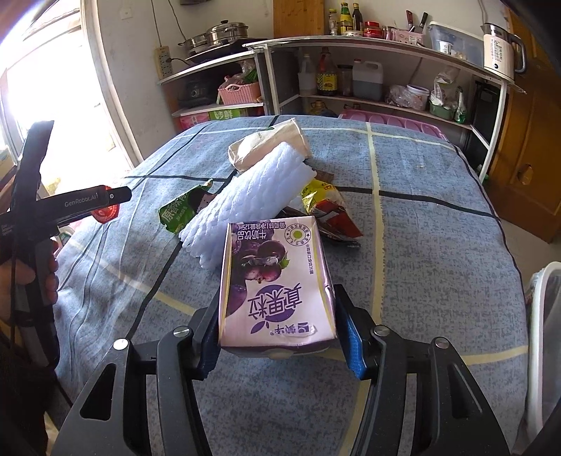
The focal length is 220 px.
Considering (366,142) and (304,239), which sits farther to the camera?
(366,142)

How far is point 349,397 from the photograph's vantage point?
0.090 metres

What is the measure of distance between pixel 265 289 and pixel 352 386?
7.7 centimetres

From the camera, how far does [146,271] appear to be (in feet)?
0.554

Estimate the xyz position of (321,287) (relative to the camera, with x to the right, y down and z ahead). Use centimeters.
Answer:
(1.9, 2.3, 9.4)

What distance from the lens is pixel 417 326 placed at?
0.357ft

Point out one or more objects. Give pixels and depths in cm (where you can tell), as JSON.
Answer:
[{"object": "crumpled paper bag", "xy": [270, 144]}, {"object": "purple milk carton", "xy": [277, 284], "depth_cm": 9.6}, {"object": "white foam sleeve", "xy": [245, 196], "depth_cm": 13.4}, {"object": "green snack packet", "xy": [182, 210], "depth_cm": 18.4}]

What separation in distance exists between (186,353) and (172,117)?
1.456 m

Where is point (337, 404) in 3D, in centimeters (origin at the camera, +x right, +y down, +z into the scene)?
(3.2, 9.2, 8.8)

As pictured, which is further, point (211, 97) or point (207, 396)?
point (211, 97)

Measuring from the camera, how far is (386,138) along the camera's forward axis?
0.275 m

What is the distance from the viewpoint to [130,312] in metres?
0.142

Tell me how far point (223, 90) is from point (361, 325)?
1.112 metres

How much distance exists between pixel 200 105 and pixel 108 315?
128.0cm

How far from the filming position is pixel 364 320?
3.22 inches

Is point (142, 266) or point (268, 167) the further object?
point (142, 266)

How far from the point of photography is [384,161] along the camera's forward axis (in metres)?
0.235

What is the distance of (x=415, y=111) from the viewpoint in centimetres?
76.9
